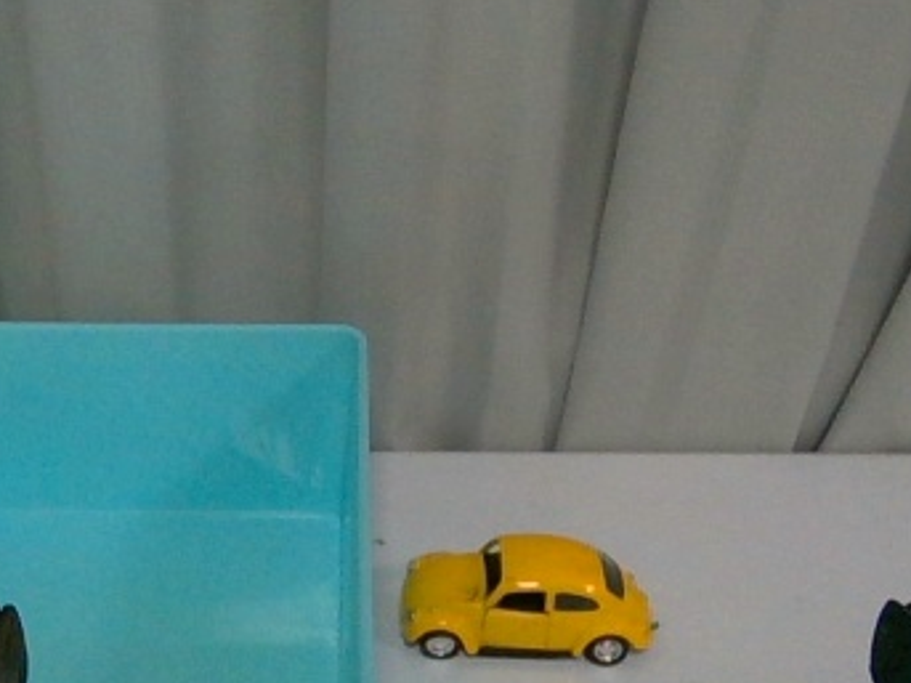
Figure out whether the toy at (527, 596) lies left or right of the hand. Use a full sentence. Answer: Aligning the TCP with the toy at (527, 596) requires a shift to the right.
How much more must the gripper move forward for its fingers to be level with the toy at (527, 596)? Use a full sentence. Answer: In the pointing direction, the distance still to close between the jaws and the toy at (527, 596) is 25.1 centimetres.
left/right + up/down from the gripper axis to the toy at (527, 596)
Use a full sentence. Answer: The alignment correction needed for the toy at (527, 596) in the gripper's own frame is 6.7 centimetres to the right and 21.8 centimetres down.
